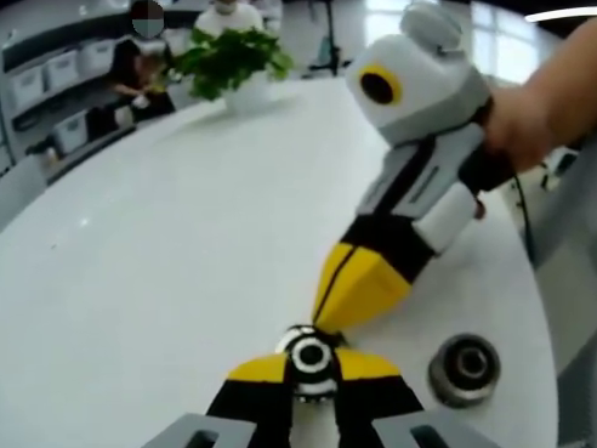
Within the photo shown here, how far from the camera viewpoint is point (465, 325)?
5.32 inches

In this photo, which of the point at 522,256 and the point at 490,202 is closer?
the point at 522,256

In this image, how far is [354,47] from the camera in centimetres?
388.1

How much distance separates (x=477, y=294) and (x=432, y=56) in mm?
161

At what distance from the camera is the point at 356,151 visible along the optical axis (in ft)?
1.252

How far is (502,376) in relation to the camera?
9.9 cm

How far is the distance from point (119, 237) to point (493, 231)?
0.418m

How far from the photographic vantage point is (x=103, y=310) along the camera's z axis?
0.174m

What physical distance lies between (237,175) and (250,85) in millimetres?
464

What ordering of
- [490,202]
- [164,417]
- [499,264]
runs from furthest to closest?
[490,202] → [499,264] → [164,417]

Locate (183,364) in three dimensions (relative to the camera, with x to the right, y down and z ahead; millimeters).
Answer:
(-74, 89, 136)

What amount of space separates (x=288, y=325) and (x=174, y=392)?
0.286 feet

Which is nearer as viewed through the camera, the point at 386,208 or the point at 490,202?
the point at 386,208

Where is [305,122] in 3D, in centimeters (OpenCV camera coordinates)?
(1.4, -22.9, 55.0)

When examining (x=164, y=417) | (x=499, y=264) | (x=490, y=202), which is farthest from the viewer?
(x=490, y=202)

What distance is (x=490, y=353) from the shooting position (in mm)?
97

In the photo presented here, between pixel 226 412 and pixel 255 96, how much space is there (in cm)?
78.3

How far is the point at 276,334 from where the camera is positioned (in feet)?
0.499

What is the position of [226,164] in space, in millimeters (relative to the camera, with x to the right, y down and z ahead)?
(-115, -95, 393)

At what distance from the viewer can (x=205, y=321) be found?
0.164m

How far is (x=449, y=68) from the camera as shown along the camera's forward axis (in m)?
0.098

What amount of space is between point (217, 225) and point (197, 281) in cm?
7.6

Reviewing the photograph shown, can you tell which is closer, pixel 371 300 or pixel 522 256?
pixel 371 300
